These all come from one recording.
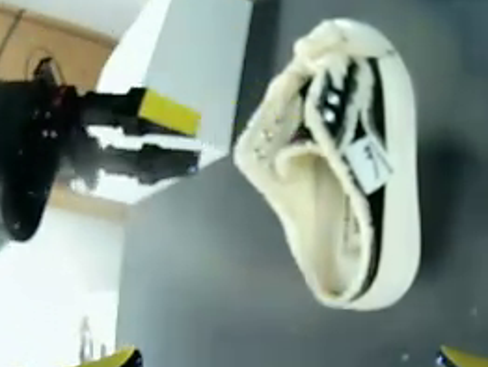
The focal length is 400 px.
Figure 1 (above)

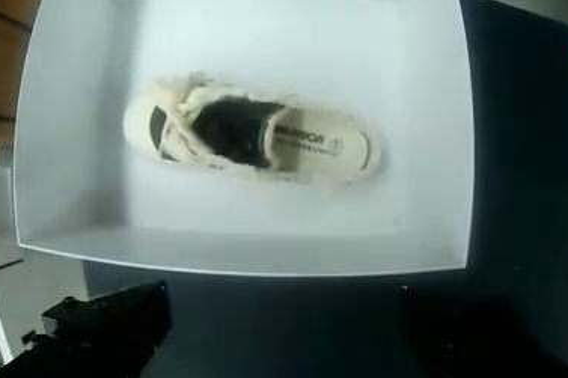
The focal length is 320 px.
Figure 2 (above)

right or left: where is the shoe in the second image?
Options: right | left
left
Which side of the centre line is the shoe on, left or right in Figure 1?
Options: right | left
right
